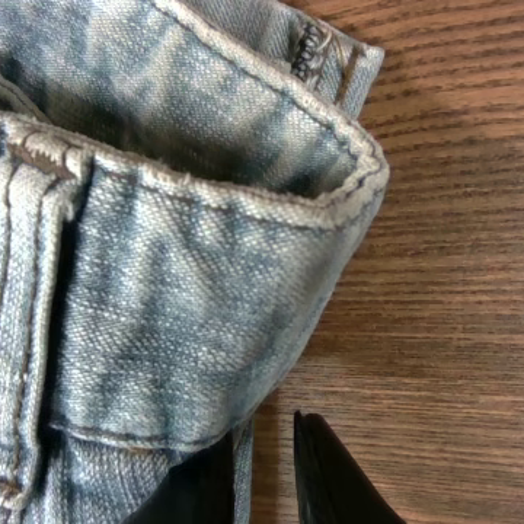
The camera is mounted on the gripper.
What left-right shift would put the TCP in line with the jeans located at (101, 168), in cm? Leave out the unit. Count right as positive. -2.6
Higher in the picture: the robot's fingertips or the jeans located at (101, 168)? the jeans located at (101, 168)
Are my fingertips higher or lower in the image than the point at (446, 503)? higher
